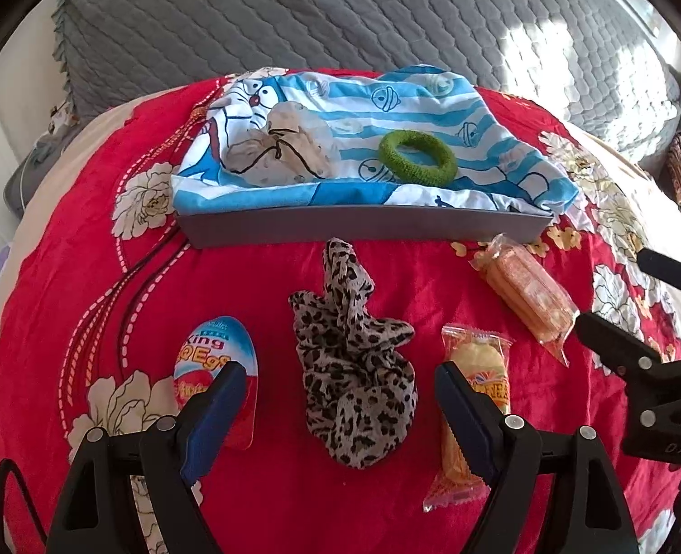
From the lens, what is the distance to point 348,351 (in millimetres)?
143

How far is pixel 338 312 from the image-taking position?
13.6 cm

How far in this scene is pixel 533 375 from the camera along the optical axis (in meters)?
0.150

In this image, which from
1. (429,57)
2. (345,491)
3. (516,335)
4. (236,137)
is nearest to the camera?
(345,491)

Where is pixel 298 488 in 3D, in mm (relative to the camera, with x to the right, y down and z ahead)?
(-24, 116, 122)

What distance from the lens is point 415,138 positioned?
25.0 cm

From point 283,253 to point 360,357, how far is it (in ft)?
0.324

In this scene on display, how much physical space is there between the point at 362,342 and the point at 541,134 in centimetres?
43.6

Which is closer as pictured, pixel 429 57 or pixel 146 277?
pixel 146 277

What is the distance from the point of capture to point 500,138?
23.1cm

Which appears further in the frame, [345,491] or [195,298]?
[195,298]

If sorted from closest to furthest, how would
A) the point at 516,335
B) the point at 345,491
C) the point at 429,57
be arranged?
the point at 345,491
the point at 516,335
the point at 429,57

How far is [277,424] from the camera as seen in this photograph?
0.463ft

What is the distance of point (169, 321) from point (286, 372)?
93 mm

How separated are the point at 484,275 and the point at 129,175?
0.354m

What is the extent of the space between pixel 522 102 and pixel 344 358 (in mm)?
567

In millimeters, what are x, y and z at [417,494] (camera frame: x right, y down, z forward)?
(43, 120, 116)

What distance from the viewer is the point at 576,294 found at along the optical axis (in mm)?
174

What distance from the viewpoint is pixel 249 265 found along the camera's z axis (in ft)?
0.640

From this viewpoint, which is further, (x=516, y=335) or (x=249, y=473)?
(x=516, y=335)

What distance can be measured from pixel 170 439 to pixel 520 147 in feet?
1.046

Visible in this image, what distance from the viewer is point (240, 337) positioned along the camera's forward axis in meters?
0.144

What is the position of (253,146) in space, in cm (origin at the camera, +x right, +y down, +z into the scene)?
(-7.4, -11.2, 21.3)
